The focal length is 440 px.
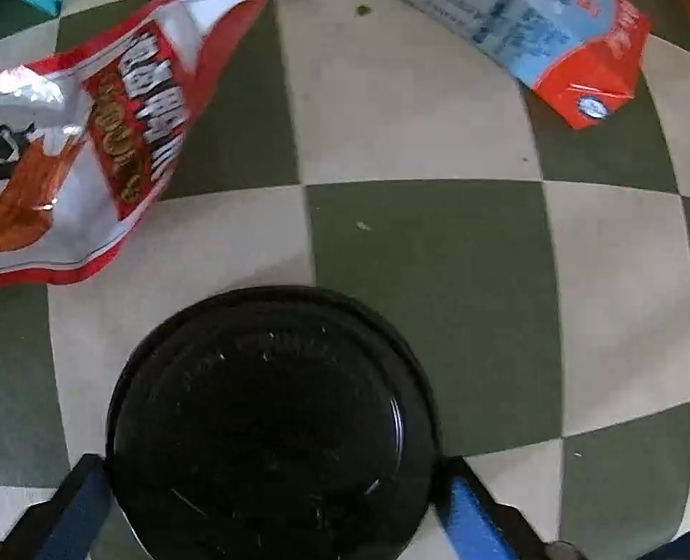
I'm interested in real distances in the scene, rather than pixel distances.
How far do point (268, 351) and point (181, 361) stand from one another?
0.070ft

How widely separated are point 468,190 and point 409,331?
1.85 inches

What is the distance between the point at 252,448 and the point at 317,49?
119 mm

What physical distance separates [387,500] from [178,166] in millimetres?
109

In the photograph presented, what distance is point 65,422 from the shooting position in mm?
108

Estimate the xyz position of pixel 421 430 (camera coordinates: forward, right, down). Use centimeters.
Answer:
(10.7, 2.0, 3.7)

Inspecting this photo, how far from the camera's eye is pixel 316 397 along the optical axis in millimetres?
103

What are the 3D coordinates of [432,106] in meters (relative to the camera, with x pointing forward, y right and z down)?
(0.132, 0.029, -0.056)

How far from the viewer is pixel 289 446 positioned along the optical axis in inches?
3.97

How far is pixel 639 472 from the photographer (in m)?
0.133

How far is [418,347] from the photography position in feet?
0.407

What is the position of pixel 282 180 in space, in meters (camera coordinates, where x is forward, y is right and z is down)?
(0.123, -0.017, -0.028)

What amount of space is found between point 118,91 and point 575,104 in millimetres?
143

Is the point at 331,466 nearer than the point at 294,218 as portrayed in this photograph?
Yes

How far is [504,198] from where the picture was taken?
13.2 centimetres

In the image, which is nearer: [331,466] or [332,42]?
[331,466]

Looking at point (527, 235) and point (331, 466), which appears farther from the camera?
point (527, 235)

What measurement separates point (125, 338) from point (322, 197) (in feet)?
0.225

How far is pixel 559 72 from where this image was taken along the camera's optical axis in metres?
0.122

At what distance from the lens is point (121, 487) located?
3.70 inches

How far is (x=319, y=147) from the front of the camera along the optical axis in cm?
12.5
